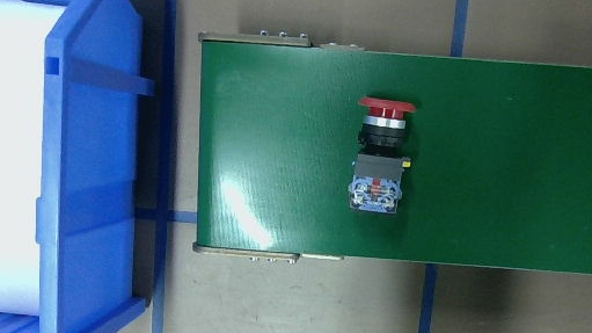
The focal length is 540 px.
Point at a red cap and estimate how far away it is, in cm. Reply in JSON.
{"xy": [380, 108], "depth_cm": 38.3}
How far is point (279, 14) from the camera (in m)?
0.443
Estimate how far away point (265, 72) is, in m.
0.383
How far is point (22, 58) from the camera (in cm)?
42.2
